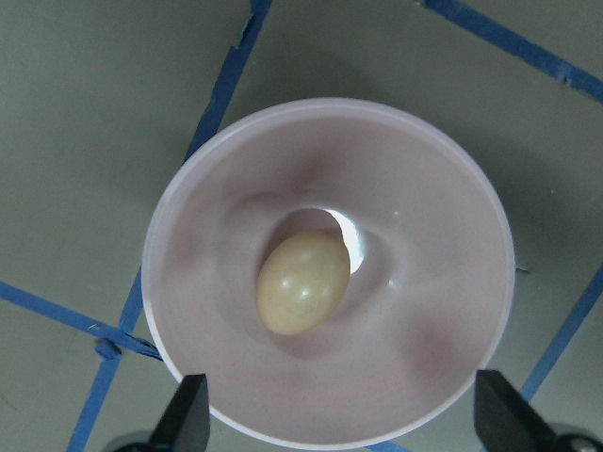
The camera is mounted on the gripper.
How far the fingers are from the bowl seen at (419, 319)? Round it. 3 in.
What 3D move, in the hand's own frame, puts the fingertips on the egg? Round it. 0 in left / 1 in up / 2 in forward.
